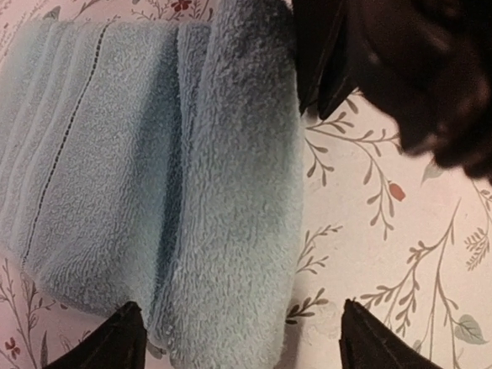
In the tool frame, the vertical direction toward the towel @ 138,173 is up.
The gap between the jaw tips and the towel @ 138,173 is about 3.0 inches.
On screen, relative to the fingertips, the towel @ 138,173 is higher.
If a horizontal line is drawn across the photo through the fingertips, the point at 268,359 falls below it.
